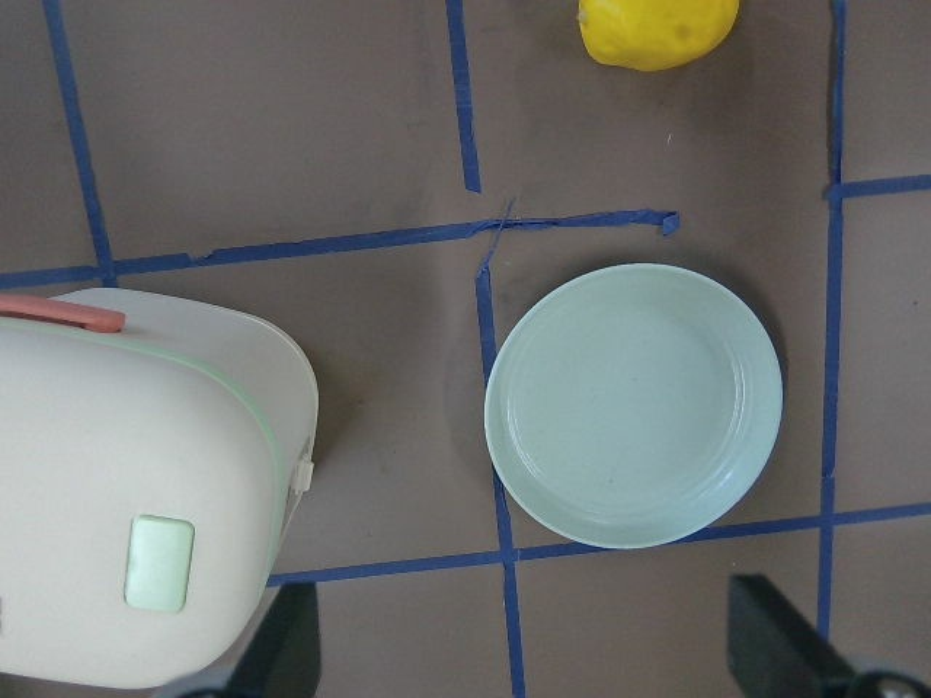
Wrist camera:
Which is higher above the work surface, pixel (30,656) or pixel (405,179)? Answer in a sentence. Of pixel (30,656) and pixel (405,179), pixel (30,656) is higher.
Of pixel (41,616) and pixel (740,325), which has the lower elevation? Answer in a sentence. The one that's lower is pixel (740,325).
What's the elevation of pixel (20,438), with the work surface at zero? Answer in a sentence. Measured up from the work surface, pixel (20,438) is at 18.3cm.
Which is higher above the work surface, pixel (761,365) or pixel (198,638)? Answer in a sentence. The one that's higher is pixel (198,638).
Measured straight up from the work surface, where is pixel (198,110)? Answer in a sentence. Relative to the work surface, the height of pixel (198,110) is 0.0cm.
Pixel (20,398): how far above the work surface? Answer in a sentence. Measured up from the work surface, pixel (20,398) is at 18.0cm.
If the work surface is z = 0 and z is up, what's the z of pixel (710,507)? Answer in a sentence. Measured up from the work surface, pixel (710,507) is at 1.6cm.
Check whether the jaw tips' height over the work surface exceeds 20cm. Yes
